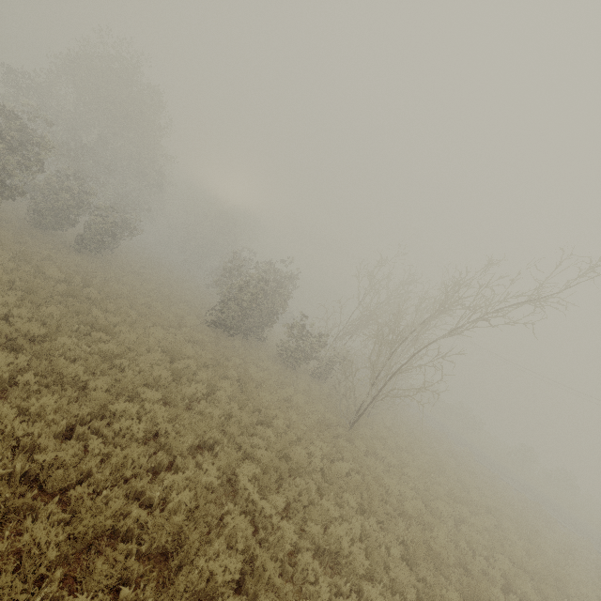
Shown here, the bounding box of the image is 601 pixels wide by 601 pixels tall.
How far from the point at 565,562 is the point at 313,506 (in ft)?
46.9

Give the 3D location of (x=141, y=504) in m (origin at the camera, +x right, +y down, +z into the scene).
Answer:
(-2.98, 3.83, 5.63)

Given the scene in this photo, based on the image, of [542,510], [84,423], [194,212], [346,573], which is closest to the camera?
[346,573]

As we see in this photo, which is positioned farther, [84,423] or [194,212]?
[194,212]

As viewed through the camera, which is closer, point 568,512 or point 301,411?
point 301,411

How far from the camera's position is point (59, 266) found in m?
15.1

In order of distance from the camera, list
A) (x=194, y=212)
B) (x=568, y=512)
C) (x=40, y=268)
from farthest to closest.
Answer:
(x=194, y=212), (x=568, y=512), (x=40, y=268)

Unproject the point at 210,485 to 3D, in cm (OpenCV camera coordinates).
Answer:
(-198, 408, 664)

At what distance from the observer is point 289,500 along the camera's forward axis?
24.2 feet

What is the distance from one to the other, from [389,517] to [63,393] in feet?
31.0

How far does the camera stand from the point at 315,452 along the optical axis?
1051cm

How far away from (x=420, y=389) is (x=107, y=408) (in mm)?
11062

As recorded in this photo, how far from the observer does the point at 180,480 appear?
6074 mm

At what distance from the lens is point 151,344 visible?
40.0 feet

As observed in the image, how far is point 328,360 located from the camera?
22.2 metres

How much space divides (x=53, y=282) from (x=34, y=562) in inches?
502

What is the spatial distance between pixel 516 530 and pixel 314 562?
1316 centimetres

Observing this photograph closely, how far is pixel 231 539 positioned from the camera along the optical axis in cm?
560

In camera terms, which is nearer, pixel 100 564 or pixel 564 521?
pixel 100 564

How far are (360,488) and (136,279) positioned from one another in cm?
2030

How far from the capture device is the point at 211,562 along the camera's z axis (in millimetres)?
4582

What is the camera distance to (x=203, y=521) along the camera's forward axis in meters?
5.99
